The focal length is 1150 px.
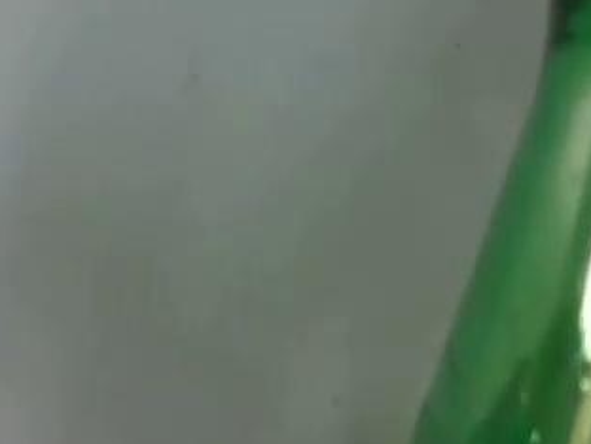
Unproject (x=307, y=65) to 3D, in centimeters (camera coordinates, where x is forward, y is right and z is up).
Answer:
(12.4, 0.1, 1.7)

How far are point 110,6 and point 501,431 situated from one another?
6.0cm

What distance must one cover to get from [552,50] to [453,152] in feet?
0.047

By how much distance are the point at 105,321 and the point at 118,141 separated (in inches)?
0.79

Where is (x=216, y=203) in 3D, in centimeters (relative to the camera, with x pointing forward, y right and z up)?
(12.5, -0.9, 0.2)

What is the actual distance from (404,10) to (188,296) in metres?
0.038

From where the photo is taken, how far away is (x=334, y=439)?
0.422ft

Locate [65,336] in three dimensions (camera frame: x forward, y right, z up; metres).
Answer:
(0.127, -0.026, -0.013)

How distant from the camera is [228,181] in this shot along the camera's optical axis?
12.5 centimetres

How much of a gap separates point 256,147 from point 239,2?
0.050 feet

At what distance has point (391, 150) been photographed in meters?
0.125

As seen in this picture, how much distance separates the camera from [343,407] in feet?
0.420

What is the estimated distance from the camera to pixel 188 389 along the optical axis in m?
0.128

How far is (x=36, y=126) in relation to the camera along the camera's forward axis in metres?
0.125

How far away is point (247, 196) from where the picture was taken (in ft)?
0.411

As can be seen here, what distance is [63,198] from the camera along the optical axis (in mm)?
126

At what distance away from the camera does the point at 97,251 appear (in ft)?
0.414

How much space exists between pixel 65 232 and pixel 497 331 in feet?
0.156
